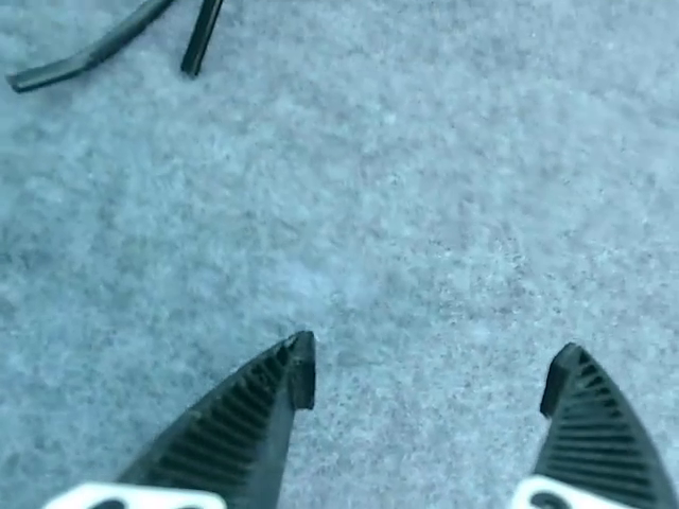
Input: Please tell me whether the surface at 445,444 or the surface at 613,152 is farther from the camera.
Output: the surface at 613,152
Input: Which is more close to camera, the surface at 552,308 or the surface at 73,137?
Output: the surface at 73,137
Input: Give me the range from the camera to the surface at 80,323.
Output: 0.128 meters
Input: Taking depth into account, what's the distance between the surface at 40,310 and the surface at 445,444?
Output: 0.120 meters
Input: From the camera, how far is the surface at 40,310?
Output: 0.127 meters
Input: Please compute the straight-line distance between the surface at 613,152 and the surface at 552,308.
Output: 0.069 meters
